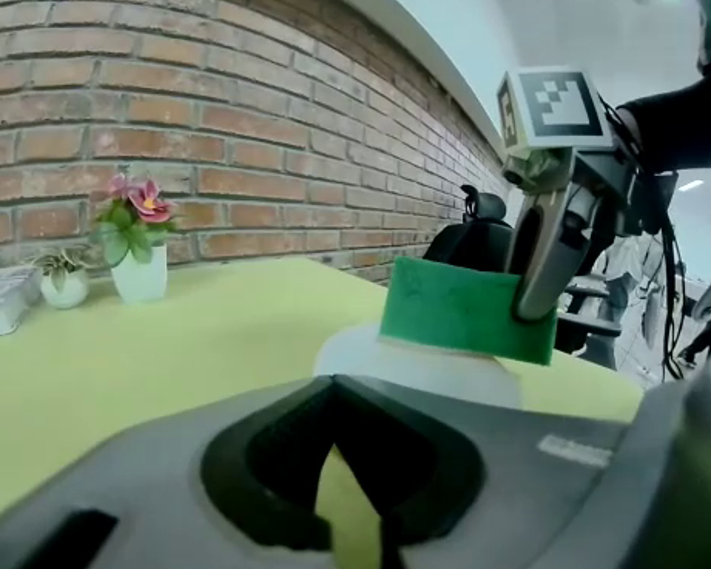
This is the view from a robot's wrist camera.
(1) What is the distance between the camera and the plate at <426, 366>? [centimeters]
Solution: 19.2 centimeters
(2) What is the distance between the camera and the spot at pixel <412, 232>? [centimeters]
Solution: 89.0 centimeters
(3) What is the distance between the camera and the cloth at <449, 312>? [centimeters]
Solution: 18.8 centimeters
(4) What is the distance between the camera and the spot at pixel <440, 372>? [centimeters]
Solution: 18.5 centimeters
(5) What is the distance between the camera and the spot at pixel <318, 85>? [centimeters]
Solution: 42.7 centimeters
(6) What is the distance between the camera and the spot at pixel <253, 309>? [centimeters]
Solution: 25.8 centimeters
